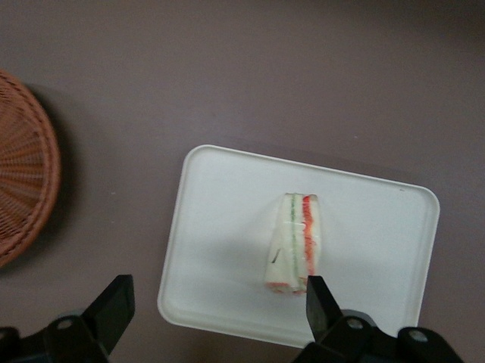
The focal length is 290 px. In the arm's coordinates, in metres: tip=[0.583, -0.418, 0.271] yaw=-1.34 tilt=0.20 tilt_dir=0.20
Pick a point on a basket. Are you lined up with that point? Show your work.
Basket: pixel (29, 150)
Going straight down, the gripper lands at: (234, 226)
Error right in the picture ≈ -0.293 m
Error up in the picture ≈ 0.112 m
Picture right, in the arm's axes = (cos(yaw), sin(yaw)) = (cos(-1.34), sin(-1.34)) = (0.229, -0.973)
Picture up, in the arm's axes = (-sin(yaw), cos(yaw)) = (0.973, 0.229)
Move = error right × picture right + error up × picture up = -0.293 × (0.229, -0.973) + 0.112 × (0.973, 0.229) = (0.042, 0.311) m
Target = tip + move = (0.583, -0.418) + (0.042, 0.311) = (0.625, -0.107) m
Length of the move = √(0.042² + 0.311²) = 0.314 m
Lined up (within 0.02 m)? 0.314 ≥ 0.02, so no
